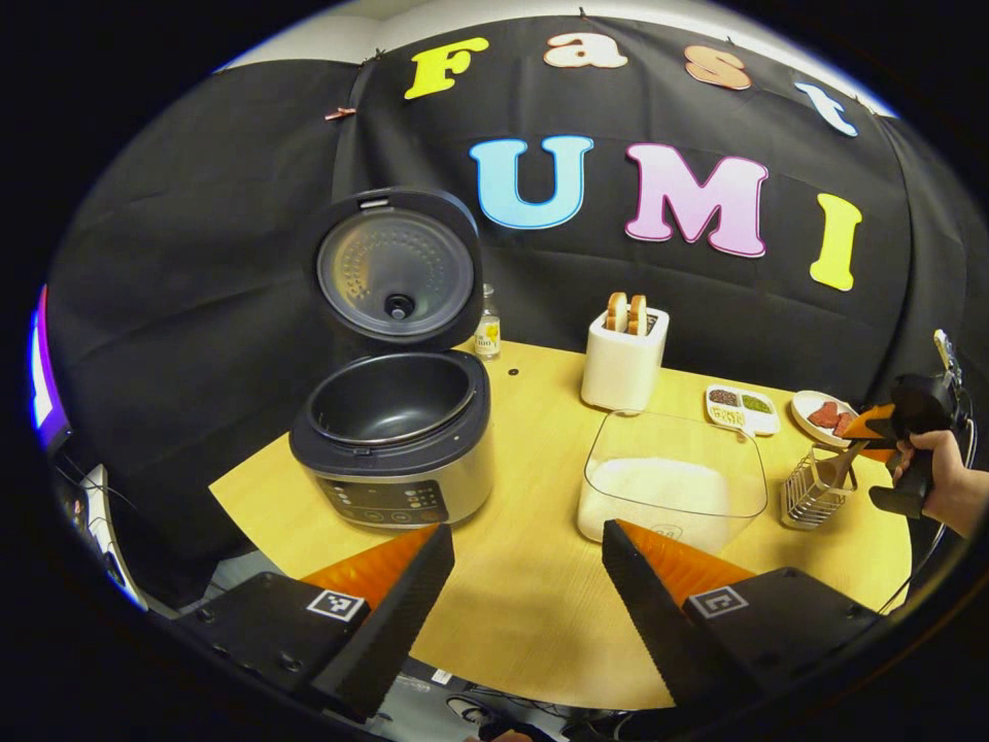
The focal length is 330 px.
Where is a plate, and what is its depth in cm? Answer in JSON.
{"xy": [809, 407], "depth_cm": 52.5}
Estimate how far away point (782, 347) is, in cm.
66.0
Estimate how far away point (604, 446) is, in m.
0.448
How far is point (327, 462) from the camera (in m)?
0.259
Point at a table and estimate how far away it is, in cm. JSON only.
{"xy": [525, 598], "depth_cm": 26.8}
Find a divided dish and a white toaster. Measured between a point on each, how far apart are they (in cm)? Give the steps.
Divided dish: pixel (742, 408), depth ≈ 55.4 cm
White toaster: pixel (624, 358), depth ≈ 51.8 cm
Offset in the image plane ≈ 29.1 cm
Depth offset = 55.4 - 51.8 = 3.6 cm
Distance = √(offset in the image plane² + depth offset²) = √(29.1² + 3.6²) = 29.3 cm
